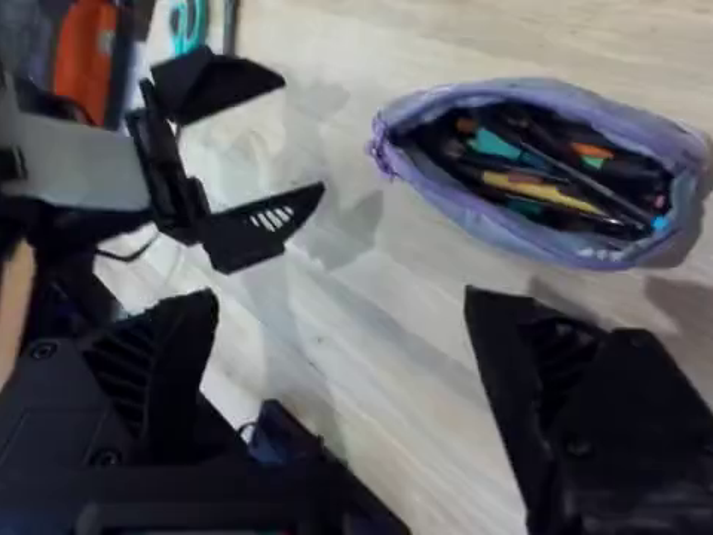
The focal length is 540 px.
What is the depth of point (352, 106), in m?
0.511
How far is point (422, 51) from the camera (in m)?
0.459
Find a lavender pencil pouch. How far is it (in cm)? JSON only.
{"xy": [637, 131], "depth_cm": 26.1}
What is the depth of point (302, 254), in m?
0.552
